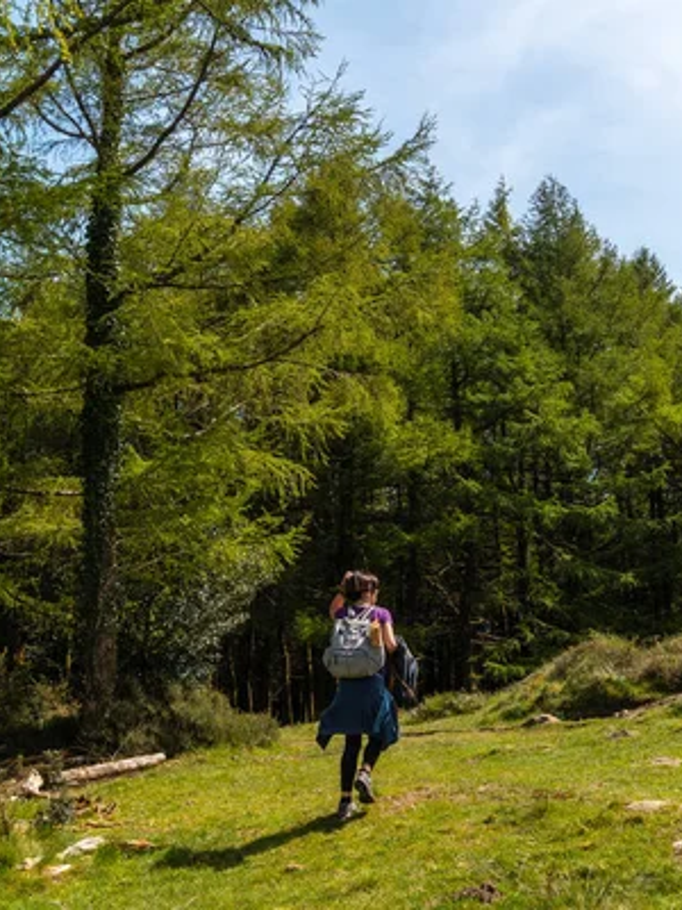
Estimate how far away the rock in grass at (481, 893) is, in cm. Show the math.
Endpoints: (461, 891), (499, 897)
Real span ≈ 15.9 cm
Apparent span = √((499 - 461)² + (897 - 891)²) = 38 px
Focal length ≈ 920 px
Depth = focal length × real span / apparent span = 920 × 15.9 / 38 = 384.9 cm
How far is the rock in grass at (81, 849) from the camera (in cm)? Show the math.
Endpoints: (57, 854), (105, 842)
Real span ≈ 30.5 cm
Apparent span = √((105 - 57)² + (854 - 842)²) = 49 px
Depth = focal length × real span / apparent span = 920 × 30.5 / 49 = 572.7 cm
